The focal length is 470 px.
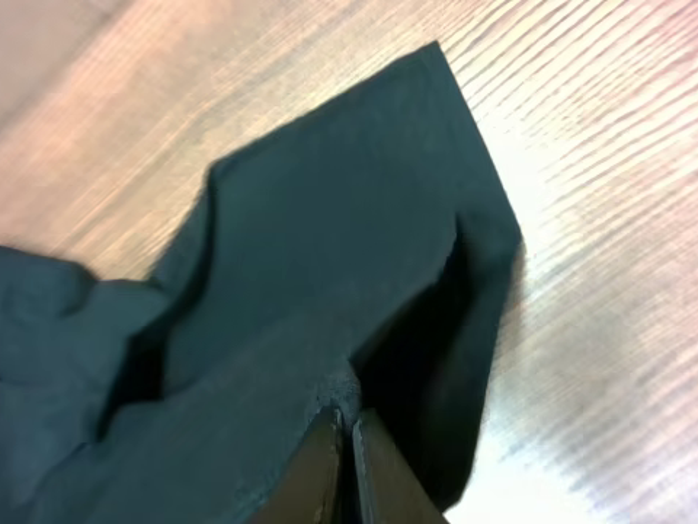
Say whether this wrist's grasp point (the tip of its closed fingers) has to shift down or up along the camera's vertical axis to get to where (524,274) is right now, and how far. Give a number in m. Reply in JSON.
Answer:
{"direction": "up", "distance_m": 0.025}

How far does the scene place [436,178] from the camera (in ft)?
1.22

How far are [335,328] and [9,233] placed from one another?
37.8 centimetres

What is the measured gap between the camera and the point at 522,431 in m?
0.35

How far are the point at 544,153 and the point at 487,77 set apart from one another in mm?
75

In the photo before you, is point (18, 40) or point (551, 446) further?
point (18, 40)

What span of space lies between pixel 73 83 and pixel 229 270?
10.76 inches

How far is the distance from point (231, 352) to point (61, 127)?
0.30 meters

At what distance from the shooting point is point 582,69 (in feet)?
1.15

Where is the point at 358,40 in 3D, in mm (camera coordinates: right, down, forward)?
(8, -189, 401)

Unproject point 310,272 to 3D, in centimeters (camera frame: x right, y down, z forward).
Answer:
(-3.2, 0.9, 39.3)

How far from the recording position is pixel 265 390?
0.39m

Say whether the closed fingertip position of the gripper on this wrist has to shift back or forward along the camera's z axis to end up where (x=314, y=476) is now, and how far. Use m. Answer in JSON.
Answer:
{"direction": "back", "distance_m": 0.030}

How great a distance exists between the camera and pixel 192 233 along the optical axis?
423mm

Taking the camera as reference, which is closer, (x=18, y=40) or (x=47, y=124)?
(x=18, y=40)

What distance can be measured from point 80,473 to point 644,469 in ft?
1.55

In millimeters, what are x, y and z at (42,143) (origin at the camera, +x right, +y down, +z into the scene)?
(-323, -125, 491)

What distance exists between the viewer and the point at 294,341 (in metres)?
0.39

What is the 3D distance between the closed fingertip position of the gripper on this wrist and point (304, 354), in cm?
29.4

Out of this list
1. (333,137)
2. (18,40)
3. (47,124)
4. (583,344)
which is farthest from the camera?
(47,124)

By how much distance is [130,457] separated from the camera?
0.42 metres

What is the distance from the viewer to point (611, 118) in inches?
13.49

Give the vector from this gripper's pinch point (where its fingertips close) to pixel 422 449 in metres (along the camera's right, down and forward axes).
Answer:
(0.057, 0.109, 0.267)

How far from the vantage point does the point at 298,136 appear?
16.01 inches

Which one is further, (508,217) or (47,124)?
(47,124)

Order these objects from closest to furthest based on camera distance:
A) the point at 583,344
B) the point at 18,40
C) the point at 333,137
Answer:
the point at 583,344
the point at 333,137
the point at 18,40

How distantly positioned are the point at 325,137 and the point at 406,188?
8.4 cm
